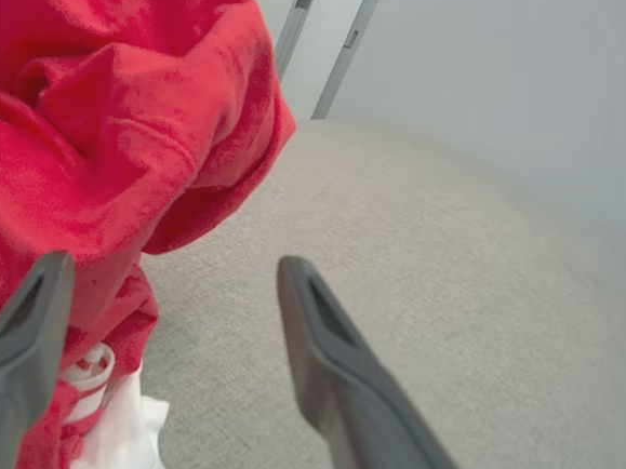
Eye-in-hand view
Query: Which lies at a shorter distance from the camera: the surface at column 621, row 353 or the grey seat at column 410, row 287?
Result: grey seat at column 410, row 287
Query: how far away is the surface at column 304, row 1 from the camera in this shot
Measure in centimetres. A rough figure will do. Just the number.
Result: 110
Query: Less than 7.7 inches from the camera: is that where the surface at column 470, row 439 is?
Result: nope
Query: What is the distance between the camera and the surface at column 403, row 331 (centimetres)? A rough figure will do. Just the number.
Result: 34
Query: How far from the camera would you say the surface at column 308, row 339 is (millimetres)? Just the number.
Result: 88
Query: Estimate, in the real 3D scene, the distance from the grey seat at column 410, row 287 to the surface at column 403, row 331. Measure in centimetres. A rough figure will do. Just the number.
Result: 6
